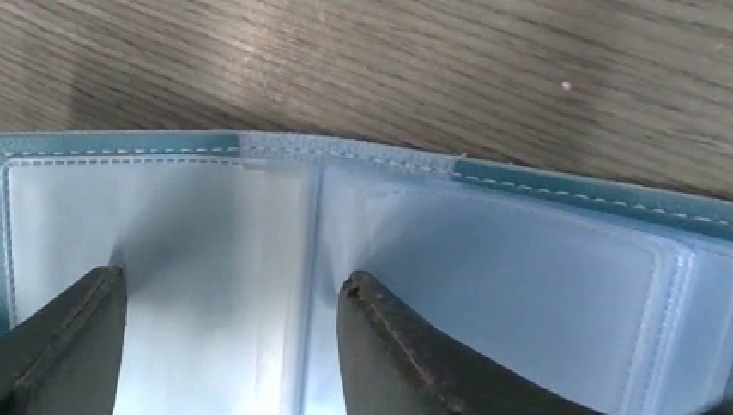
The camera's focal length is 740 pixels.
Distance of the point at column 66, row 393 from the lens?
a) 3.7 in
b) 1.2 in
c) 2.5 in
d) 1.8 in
a) 3.7 in
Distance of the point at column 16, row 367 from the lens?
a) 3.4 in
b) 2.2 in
a) 3.4 in
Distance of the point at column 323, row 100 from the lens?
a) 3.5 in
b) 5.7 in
b) 5.7 in
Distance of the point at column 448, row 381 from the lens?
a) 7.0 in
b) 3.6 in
b) 3.6 in
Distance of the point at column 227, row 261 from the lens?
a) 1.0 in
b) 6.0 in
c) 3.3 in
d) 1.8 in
b) 6.0 in
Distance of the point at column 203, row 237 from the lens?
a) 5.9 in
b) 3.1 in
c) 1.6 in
a) 5.9 in
